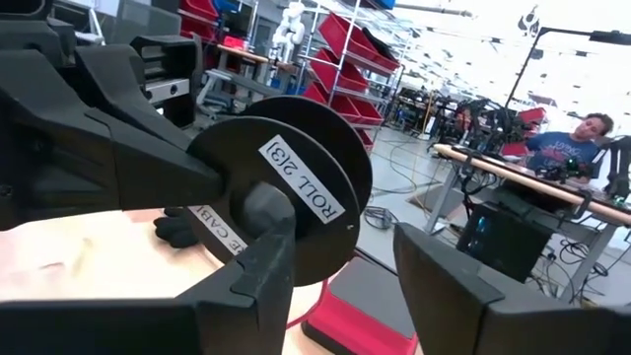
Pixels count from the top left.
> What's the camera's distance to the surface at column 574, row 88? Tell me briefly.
Close to 3231 millimeters.
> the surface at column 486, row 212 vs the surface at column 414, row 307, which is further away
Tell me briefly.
Farther: the surface at column 486, row 212
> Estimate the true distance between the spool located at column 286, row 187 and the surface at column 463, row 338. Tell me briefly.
Around 65 millimeters.
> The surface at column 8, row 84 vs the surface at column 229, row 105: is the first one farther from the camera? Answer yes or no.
no
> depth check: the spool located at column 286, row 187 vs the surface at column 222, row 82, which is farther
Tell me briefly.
The surface at column 222, row 82, by depth.
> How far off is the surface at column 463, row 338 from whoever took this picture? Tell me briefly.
65 millimeters.
